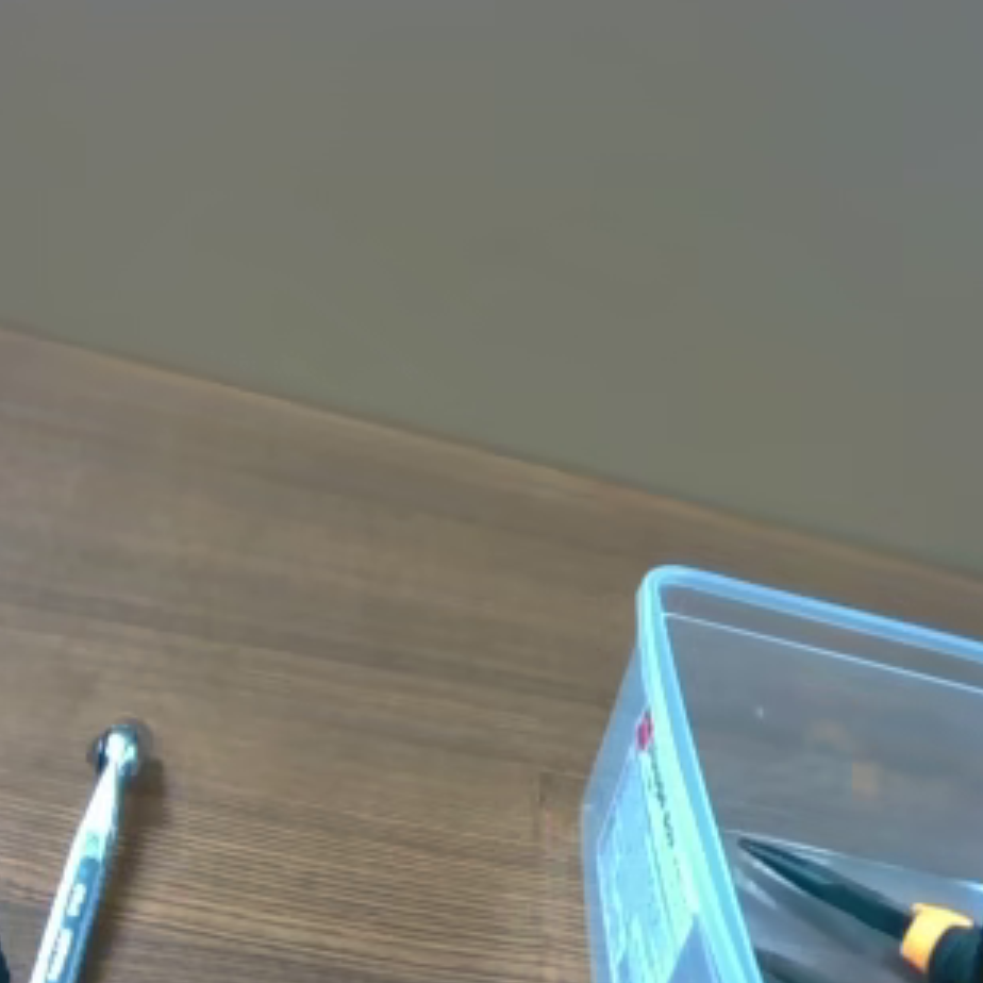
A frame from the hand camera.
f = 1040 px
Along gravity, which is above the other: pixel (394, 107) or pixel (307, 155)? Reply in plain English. The one that's higher is pixel (394, 107).
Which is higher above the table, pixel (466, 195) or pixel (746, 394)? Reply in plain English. Of pixel (466, 195) and pixel (746, 394), pixel (466, 195) is higher.
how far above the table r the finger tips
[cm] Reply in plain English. The tool tip's height over the table is 17.3 centimetres.
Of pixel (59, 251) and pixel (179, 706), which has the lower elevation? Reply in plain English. The one that's lower is pixel (179, 706).
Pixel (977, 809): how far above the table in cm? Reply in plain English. Relative to the table, the height of pixel (977, 809) is 3.6 centimetres.
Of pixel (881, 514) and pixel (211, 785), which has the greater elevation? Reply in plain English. The one that's higher is pixel (881, 514).
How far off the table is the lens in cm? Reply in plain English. The camera is 24.7 centimetres above the table.
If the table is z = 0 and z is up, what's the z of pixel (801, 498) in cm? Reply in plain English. Relative to the table, the height of pixel (801, 498) is 2.2 centimetres.
